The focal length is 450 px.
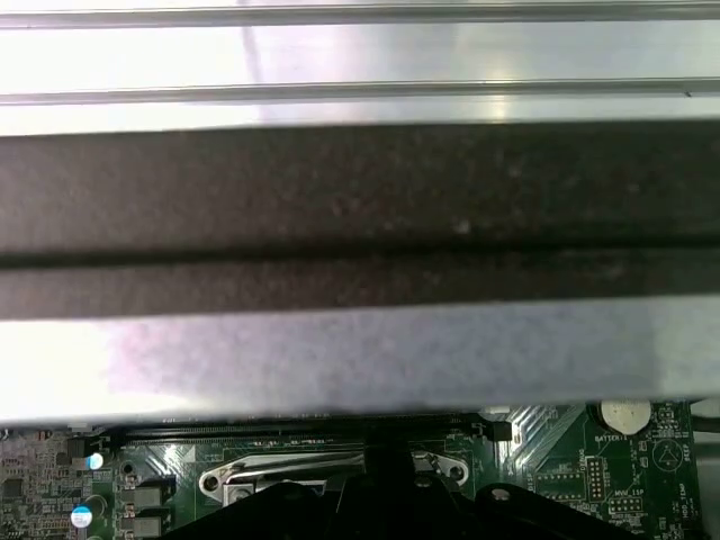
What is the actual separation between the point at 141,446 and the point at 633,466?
0.193 metres

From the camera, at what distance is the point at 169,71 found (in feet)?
0.678

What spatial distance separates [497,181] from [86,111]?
0.767 feet

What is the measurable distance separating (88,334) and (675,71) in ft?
0.886

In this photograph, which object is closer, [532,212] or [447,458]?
[532,212]

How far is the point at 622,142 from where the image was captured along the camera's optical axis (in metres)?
0.029

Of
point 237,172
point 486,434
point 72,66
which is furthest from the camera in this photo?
point 72,66

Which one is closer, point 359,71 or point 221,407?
point 221,407

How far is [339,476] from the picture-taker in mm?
169

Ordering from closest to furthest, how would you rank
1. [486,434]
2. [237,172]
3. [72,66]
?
[237,172] → [486,434] → [72,66]

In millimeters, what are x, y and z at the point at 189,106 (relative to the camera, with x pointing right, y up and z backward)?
(-79, 78, -205)

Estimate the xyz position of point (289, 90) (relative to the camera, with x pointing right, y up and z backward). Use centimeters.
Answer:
(-3.3, 8.6, -20.7)

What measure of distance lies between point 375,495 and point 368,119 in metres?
0.163

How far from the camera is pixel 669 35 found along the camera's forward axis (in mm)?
213

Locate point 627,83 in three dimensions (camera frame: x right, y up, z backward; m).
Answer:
(0.128, 0.092, -0.211)

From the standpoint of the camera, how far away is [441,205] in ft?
0.090

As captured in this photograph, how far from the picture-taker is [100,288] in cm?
2.7

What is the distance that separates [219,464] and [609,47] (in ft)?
0.837

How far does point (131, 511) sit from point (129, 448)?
0.023m

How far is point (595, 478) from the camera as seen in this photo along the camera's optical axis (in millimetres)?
173

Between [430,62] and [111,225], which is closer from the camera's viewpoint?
[111,225]

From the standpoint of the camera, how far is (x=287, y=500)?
9.2 centimetres

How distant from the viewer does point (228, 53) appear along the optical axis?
208 mm
